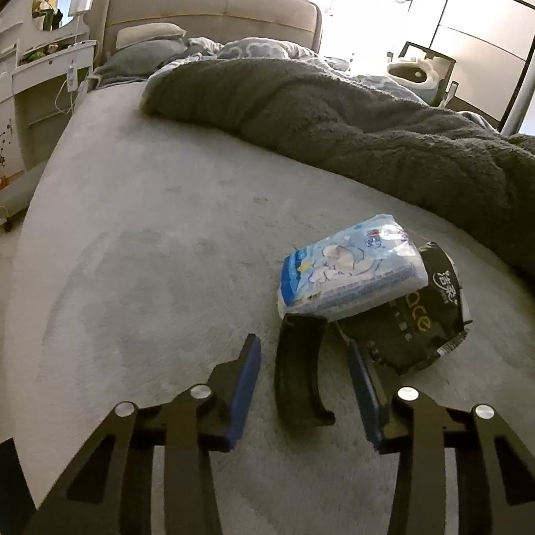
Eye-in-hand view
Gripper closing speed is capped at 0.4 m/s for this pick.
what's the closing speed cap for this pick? The closing speed is capped at 0.4 m/s.
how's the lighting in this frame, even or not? Not even, the top right is blown out by bright light while the rest is more muted.
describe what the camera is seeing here A two-jaw gripper is over a bed with a grey cover, facing a curved black piece, a blue-and-white pack and a black pack, with a bunched dark grey blanket and pillows behind.
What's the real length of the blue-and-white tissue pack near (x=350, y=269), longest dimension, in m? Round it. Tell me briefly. Probably 0.07 m.
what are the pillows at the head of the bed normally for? They support your head while you sleep or rest.
